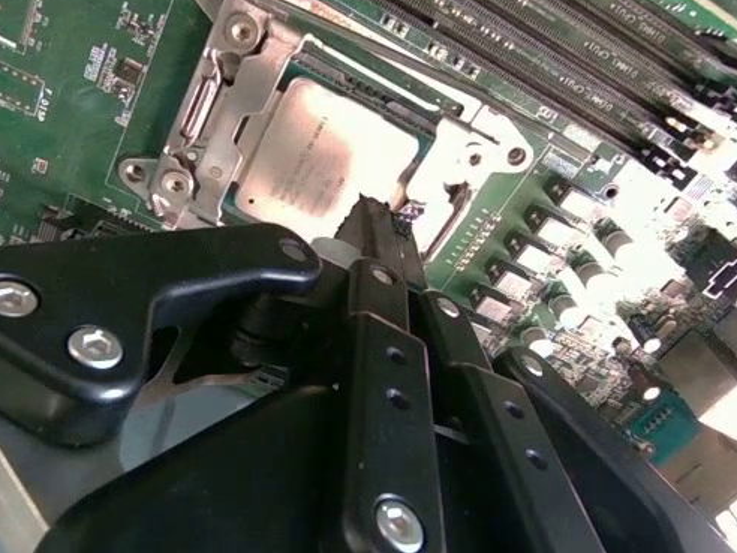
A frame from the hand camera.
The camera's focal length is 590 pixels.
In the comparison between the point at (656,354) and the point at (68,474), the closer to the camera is the point at (68,474).
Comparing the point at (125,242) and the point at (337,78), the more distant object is the point at (337,78).
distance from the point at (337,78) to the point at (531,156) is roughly 5.9 cm
